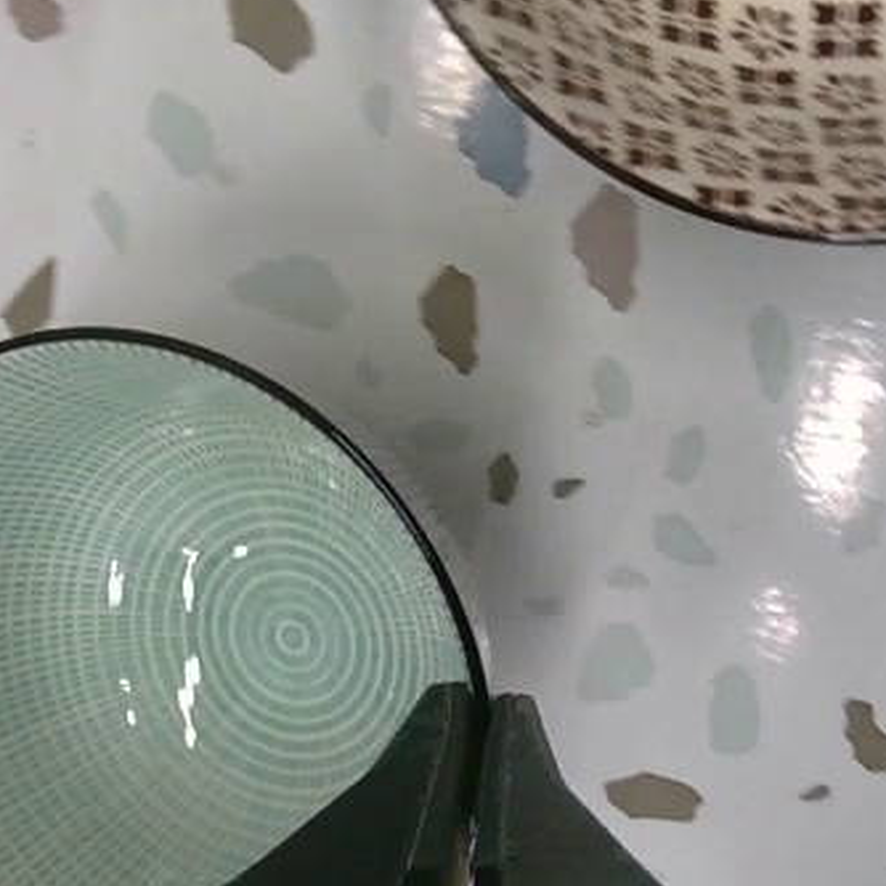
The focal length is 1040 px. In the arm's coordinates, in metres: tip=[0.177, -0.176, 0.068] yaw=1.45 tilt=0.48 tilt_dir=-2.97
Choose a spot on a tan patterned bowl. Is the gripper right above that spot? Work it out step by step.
Tan patterned bowl: pixel (797, 64)
Going straight down, the gripper lands at: (540, 549)
Offset right in the picture: about 0.040 m
Offset up in the picture: about 0.085 m
Picture right, in the arm's axes = (cos(yaw), sin(yaw)) = (cos(1.45), sin(1.45)) = (0.121, 0.993)
Picture up, in the arm's axes = (-sin(yaw), cos(yaw)) = (-0.993, 0.121)
Move = offset right * picture right + offset up * picture up = 0.040 * (0.121, 0.993) + 0.085 * (-0.993, 0.121) = (-0.080, 0.050) m
New position = tip + move = (0.177, -0.176) + (-0.080, 0.050) = (0.097, -0.126) m
Length of the move = sqrt((-0.080)^2 + 0.050^2) = 0.094 m
Lined up (within 0.02 m)? 0.094 >= 0.02, so no
